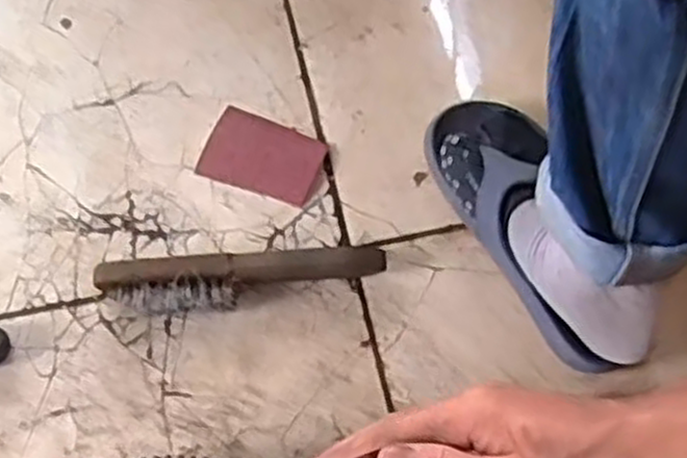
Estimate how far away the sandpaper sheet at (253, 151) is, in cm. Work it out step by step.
Opposite edges: (208, 137), (324, 180)
Actual size parallel to the image plane ≈ 11.0 cm
Size in the image = √((324 - 208)² + (180 - 137)²) = 124 px
Focal length ≈ 820 px
Distance from the camera = focal length · actual size / size in the image = 820 · 11.0 / 124 = 72.7 cm
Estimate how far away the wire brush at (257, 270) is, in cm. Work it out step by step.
Opposite edges: (99, 291), (386, 268)
Actual size parallel to the image plane ≈ 24.0 cm
Size in the image = √((386 - 99)² + (291 - 268)²) = 288 px
Distance from the camera = focal length · actual size / size in the image = 820 · 24.0 / 288 = 68.3 cm
